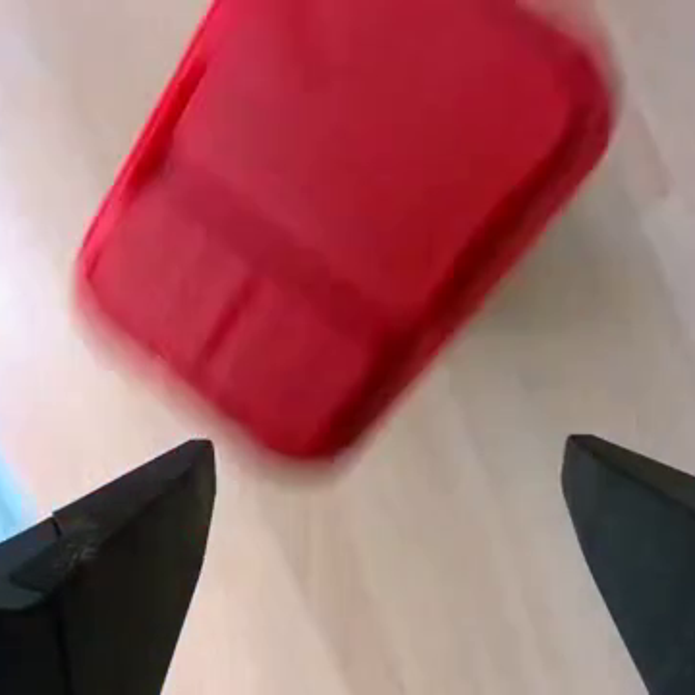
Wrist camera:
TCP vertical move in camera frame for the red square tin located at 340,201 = up
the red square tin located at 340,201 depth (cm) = 7.5
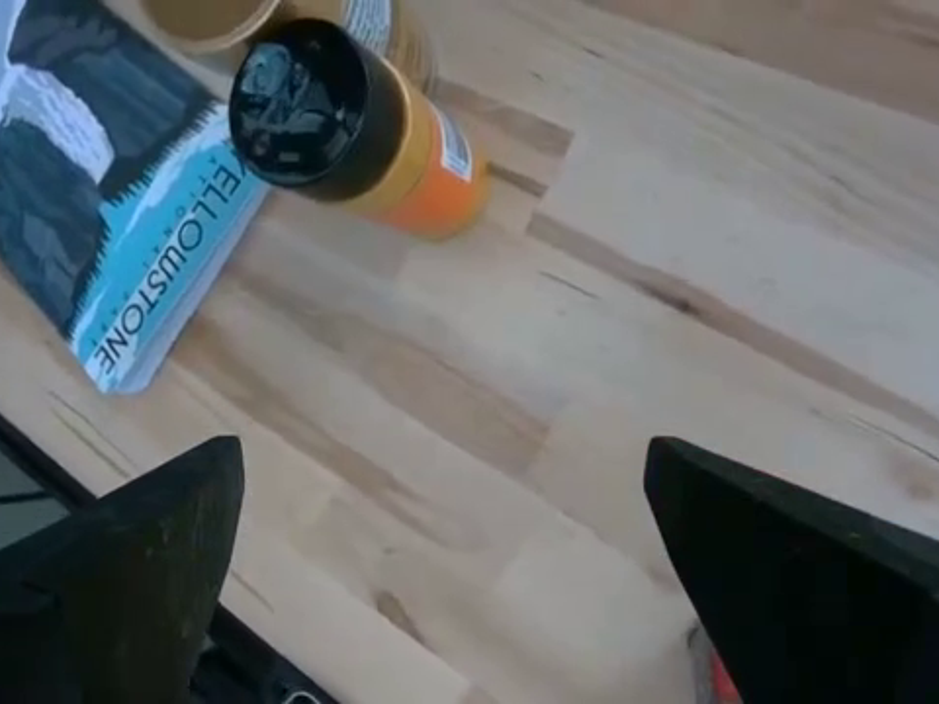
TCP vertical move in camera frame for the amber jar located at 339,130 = up
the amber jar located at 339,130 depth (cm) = 16.2
